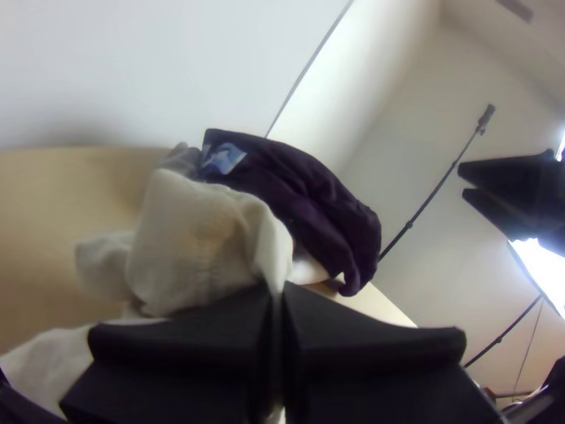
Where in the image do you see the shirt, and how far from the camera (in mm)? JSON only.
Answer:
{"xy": [188, 244], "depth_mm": 102}

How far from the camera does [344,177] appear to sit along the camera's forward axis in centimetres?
166.1

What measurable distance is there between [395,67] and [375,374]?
1.557 m

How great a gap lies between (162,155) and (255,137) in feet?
0.568

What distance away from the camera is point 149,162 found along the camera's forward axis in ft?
1.305

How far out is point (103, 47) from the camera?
0.329m

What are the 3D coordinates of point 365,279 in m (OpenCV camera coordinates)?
(0.123, 0.099, 0.380)

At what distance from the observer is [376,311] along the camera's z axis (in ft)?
1.308

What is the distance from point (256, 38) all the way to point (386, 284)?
59.44 inches

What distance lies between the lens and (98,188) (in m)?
0.284

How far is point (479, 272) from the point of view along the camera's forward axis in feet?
3.995

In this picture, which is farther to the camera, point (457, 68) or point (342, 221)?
point (457, 68)

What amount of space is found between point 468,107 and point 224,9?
1.413 m

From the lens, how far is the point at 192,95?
1.871 ft

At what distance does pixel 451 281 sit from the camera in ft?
4.335

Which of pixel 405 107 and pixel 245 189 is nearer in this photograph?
pixel 245 189

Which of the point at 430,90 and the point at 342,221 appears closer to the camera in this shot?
the point at 342,221

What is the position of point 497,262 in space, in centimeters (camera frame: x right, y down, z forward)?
(121.9, 27.7, 115.1)
